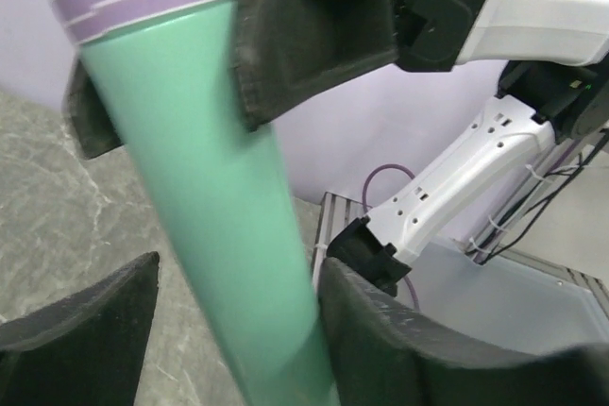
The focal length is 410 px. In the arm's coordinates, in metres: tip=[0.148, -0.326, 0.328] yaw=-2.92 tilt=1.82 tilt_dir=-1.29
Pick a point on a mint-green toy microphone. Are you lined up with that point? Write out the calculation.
Mint-green toy microphone: pixel (149, 33)
Spot straight below the gripper: (239, 263)
Error right in the picture ~ -0.033 m
Error up in the picture ~ -0.034 m (measured in the arm's xy plane; from this camera angle, the point appears above the landing spot)
Picture right, in the arm's axes = (cos(yaw), sin(yaw)) = (cos(-2.92), sin(-2.92)) = (-0.976, -0.220)
Picture up, in the arm's axes = (-sin(yaw), cos(yaw)) = (0.220, -0.976)
Move = error right * picture right + error up * picture up = -0.033 * (-0.976, -0.220) + (-0.034) * (0.220, -0.976) = (0.025, 0.040) m
New position = tip + move = (0.148, -0.326) + (0.025, 0.040) = (0.173, -0.286) m
Length of the move = sqrt(0.025**2 + 0.040**2) = 0.047 m
Lined up (within 0.02 m)? 0.047 >= 0.02, so no
